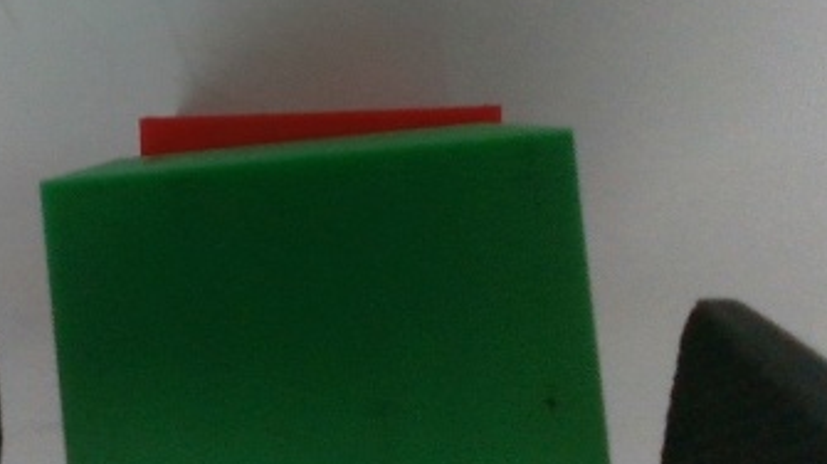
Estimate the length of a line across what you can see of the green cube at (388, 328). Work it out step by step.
Actual size: about 5.4 cm
Endpoints: (55, 340), (592, 321)
Size in pixels = sqrt((592 - 55)^2 + (340 - 321)^2) = 537 px
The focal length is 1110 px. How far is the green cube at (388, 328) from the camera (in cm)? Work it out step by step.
Distance from the camera = focal length * actual size / size in pixels = 1110 * 5.4 / 537 = 11.2 cm
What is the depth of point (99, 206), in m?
0.114
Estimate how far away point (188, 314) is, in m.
0.112
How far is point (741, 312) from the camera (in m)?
0.114
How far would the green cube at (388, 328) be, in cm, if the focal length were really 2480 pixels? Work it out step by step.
Distance from the camera = focal length * actual size / size in pixels = 2480 * 5.4 / 537 = 24.9 cm
